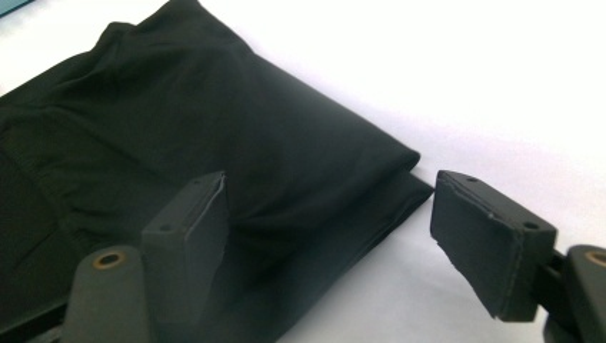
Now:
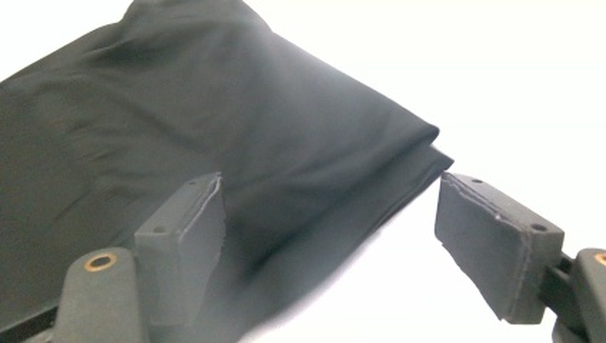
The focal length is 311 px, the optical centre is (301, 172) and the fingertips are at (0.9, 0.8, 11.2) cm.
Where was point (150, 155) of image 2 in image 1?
[119, 190]
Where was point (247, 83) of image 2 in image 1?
[222, 111]
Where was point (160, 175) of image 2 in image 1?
[129, 211]
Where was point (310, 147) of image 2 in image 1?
[283, 179]
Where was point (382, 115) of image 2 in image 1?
[361, 140]
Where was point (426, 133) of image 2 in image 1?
[406, 159]
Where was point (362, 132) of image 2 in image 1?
[340, 158]
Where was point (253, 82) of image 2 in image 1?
[228, 109]
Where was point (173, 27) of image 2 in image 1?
[147, 55]
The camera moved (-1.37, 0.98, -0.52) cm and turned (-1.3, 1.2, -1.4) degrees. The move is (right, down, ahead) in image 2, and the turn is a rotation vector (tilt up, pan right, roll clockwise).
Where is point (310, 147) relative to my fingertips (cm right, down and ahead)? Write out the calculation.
In image 1: (283, 179)
Lens distortion: small
Without the rotation = (283, 179) rotated by (1.3, -1.2, 1.4) degrees = (276, 171)
Shift in x = 276 − 310 = -34 px
Pixels from centre = 276 − 301 = -25 px
Depth = (focal length × move right − pixels from centre × move ahead) ÷ shift = (311 × (-1.37) − (-25) × (-0.52)) ÷ (-34) = (-426.07 − 13) ÷ (-34) = -439.07 ÷ (-34) = 12.9 cm
Right of the camera = (x − centre x) × depth ÷ focal length = (310 − 301) × 12.9 ÷ 311 = 0.4 cm
Down from the camera = (y − centre y) × depth ÷ focal length = (147 − 172) × 12.9 ÷ 311 = -1.0 cm
From the fingertips = (right, down, depth) − fingertips = (0.4, -1.0, 12.9) − (0.9, 0.8, 11.2) = (-0.5, -1.8, 1.7) cm
Is that point where the fingertips would close? no
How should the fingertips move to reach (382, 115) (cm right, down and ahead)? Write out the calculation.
In image 1: (361, 140)
Lens distortion: small
Without the rotation = (361, 140) rotated by (1.3, -1.2, 1.4) degrees = (355, 134)
Shift in x = 355 − 382 = -27 px
Pixels from centre = 355 − 301 = 54 px
Depth = (focal length × move right − pixels from centre × move ahead) ÷ shift = (311 × (-1.37) − 54 × (-0.52)) ÷ (-27) = (-426.07 − (-28.08)) ÷ (-27) = -397.99 ÷ (-27) = 14.7 cm
Right of the camera = (x − centre x) × depth ÷ focal length = (382 − 301) × 14.7 ÷ 311 = 3.8 cm
Down from the camera = (y − centre y) × depth ÷ focal length = (115 − 172) × 14.7 ÷ 311 = -2.7 cm
From the fingertips = (right, down, depth) − fingertips = (3.8, -2.7, 14.7) − (0.9, 0.8, 11.2) = (2.9, -3.5, 3.5) cm
Is that point where the fingertips would close? no
